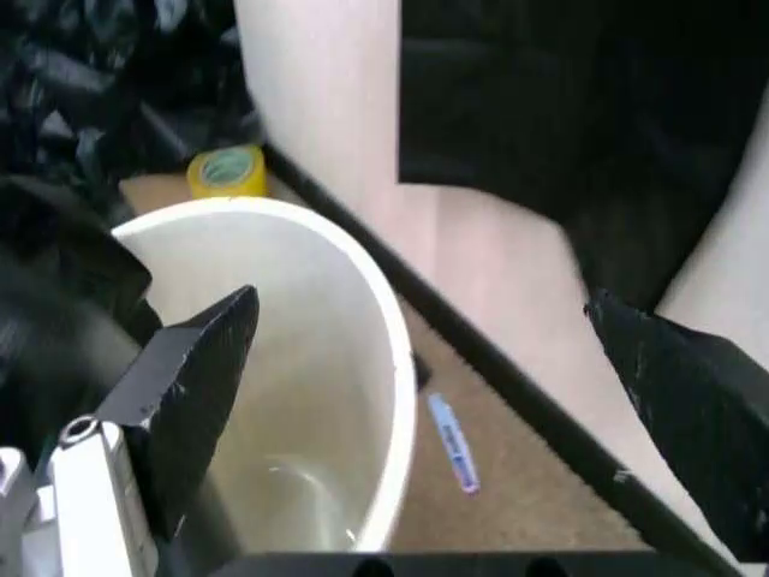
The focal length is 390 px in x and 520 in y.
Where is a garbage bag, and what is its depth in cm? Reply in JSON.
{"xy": [604, 114], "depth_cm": 26.3}
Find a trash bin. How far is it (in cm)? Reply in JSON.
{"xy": [308, 475], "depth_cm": 43.0}
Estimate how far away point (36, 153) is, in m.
0.658
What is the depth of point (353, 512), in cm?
38.8
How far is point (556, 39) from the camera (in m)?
0.273
